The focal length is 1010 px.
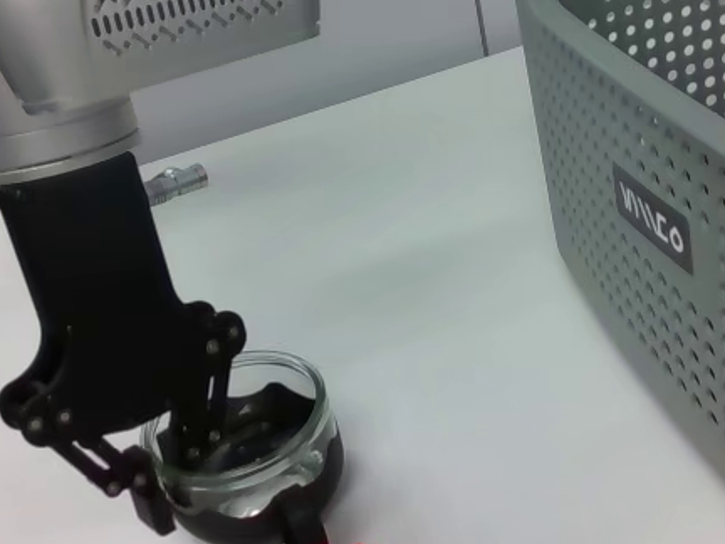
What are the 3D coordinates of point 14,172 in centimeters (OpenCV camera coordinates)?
(-10.5, -3.0, 30.8)

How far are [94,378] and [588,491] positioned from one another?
18.9cm

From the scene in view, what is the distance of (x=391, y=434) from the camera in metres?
0.45

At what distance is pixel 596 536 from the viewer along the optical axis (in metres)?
0.38

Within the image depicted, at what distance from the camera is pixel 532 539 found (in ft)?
1.25

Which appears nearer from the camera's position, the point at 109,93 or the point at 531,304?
the point at 109,93

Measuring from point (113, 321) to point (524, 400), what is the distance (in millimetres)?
189

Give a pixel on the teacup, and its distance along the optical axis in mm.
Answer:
(271, 454), 381 mm

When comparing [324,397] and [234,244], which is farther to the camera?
[234,244]

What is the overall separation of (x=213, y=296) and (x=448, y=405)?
0.18m

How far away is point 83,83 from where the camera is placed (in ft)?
0.95

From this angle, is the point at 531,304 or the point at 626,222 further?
the point at 531,304

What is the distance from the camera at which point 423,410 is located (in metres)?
0.45

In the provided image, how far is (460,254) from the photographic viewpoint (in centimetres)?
54.9

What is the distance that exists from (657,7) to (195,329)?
291 millimetres

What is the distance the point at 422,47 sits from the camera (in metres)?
0.78

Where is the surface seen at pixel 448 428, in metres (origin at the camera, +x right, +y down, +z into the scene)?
(0.037, 0.067, 0.439)

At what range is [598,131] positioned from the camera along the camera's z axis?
38.1 centimetres
